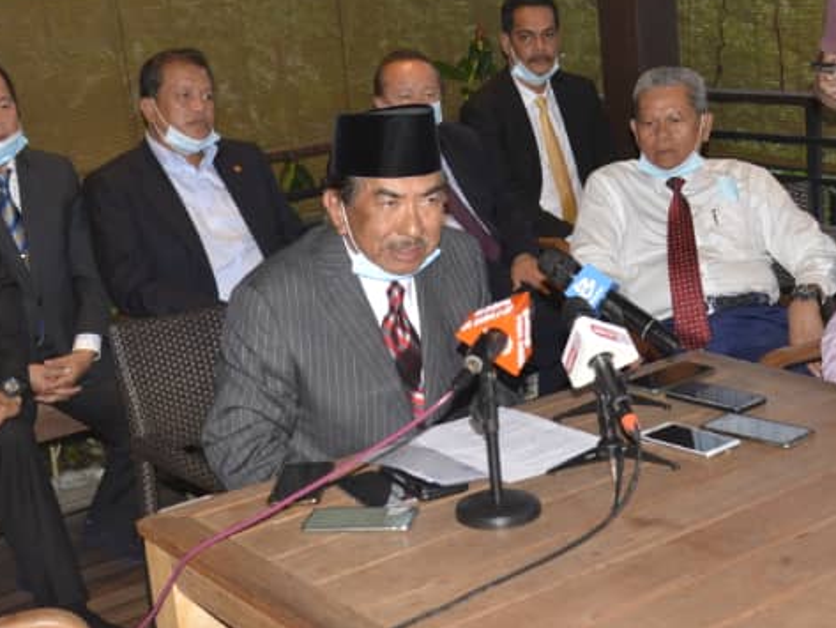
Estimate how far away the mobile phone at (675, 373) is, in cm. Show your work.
Opposite edges: (632, 387), (703, 362)
Actual size parallel to the image plane ≈ 16.1 cm
Apparent size = √((703 - 632)² + (387 - 362)²) = 75 px
Focal length ≈ 1300 px
Distance = focal length × actual size / apparent size = 1300 × 16.1 / 75 = 279.1 cm
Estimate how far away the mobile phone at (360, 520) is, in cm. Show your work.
Opposite edges: (304, 519), (414, 518)
Actual size parallel to the image plane ≈ 18.1 cm
Apparent size = √((414 - 304)² + (519 - 518)²) = 110 px
Distance = focal length × actual size / apparent size = 1300 × 18.1 / 110 = 213.9 cm
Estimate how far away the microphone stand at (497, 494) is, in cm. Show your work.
Opposite edges: (471, 370), (522, 526)
Actual size parallel to the image plane ≈ 26.5 cm
Apparent size = √((522 - 471)² + (526 - 370)²) = 164 px
Distance = focal length × actual size / apparent size = 1300 × 26.5 / 164 = 210.1 cm
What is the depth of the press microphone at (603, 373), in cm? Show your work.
Opposite edges: (607, 321), (604, 441)
Actual size parallel to the image plane ≈ 20.2 cm
Apparent size = √((607 - 604)² + (441 - 321)²) = 120 px
Distance = focal length × actual size / apparent size = 1300 × 20.2 / 120 = 218.8 cm
